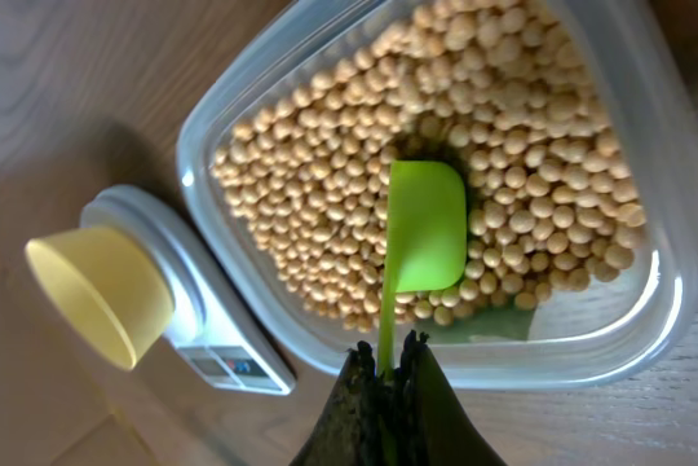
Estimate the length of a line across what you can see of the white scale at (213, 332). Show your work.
True size ≈ 21.8 cm
Edges: (107, 189), (261, 392)
Apparent size = √((261 - 107)² + (392 - 189)²) = 255 px
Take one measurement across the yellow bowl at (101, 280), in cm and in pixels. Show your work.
True size ≈ 10.0 cm
Edges: (54, 235), (157, 338)
Apparent size = √((157 - 54)² + (338 - 235)²) = 146 px
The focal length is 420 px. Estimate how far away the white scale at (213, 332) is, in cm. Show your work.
Depth = focal length × true size / apparent size = 420 × 21.8 / 255 = 35.9 cm
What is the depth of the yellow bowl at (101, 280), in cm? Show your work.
Depth = focal length × true size / apparent size = 420 × 10.0 / 146 = 28.8 cm
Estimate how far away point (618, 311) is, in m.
0.102
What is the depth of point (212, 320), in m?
0.344
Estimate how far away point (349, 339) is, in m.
0.174
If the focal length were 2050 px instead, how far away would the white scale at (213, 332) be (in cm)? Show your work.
Depth = focal length × true size / apparent size = 2050 × 21.8 / 255 = 175.3 cm
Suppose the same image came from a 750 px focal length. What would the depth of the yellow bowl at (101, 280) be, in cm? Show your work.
Depth = focal length × true size / apparent size = 750 × 10.0 / 146 = 51.4 cm
